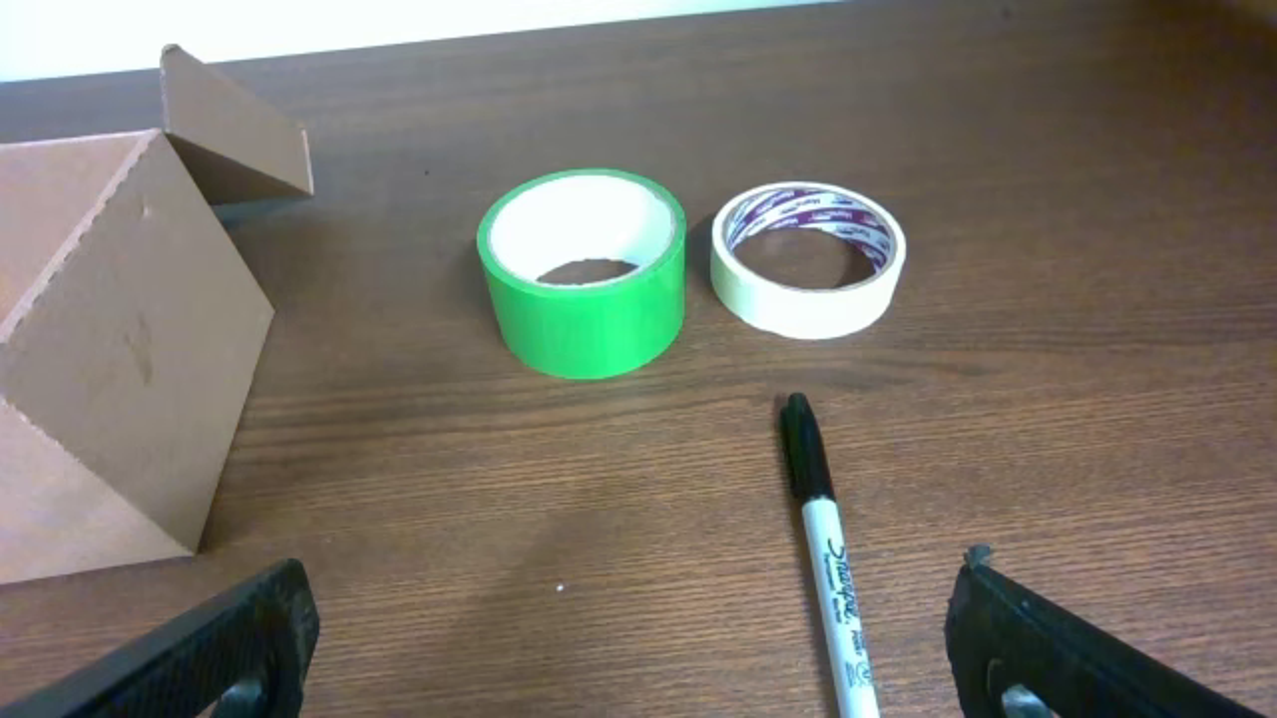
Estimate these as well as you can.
### Is the pale tape roll at pixel (795, 312) small enough across to fit a 0.049 m opening? (Y/N)
N

### Estimate the distance from the camera to the pale tape roll at pixel (795, 312). No need to be exact.
roughly 0.29 m

### Does the width of the green tape roll at pixel (583, 330) exceed 0.1 m? (Y/N)
N

